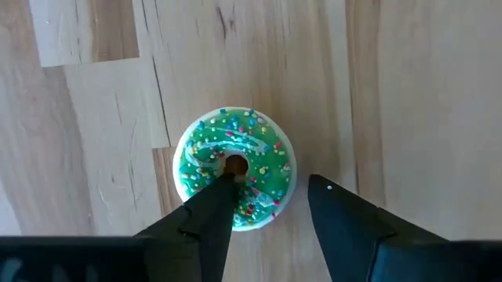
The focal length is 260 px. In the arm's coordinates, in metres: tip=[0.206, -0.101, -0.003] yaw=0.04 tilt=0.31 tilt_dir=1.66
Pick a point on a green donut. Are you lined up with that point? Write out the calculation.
Green donut: pixel (234, 168)
Spot straight below the gripper: (276, 187)
Gap right in the picture ≈ -0.017 m
Gap up in the picture ≈ 0.011 m
Picture right, in the arm's axes = (cos(yaw), sin(yaw)) = (cos(0.04), sin(0.04)) = (0.999, 0.040)
Picture up, in the arm's axes = (-sin(yaw), cos(yaw)) = (-0.040, 0.999)
Move = gap right · picture right + gap up · picture up = -0.017 · (0.999, 0.040) + 0.011 · (-0.040, 0.999) = (-0.017, 0.010) m
Goal = tip + move = (0.206, -0.101) + (-0.017, 0.010) = (0.189, -0.091) m
Length of the move = √((-0.017)² + 0.010²) = 0.01972 m
Lined up (within 0.02 m)? 0.01972 < 0.02, so yes
